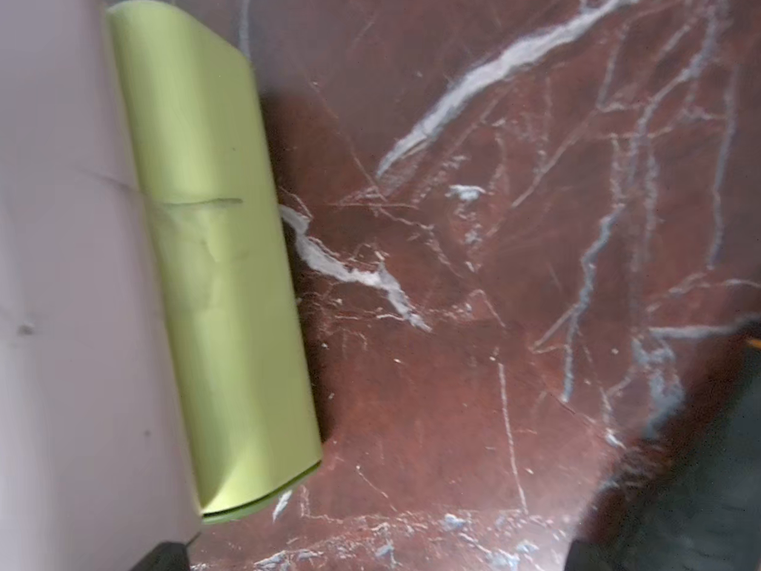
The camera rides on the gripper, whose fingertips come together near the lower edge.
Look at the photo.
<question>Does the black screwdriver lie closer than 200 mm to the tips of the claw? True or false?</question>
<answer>True</answer>
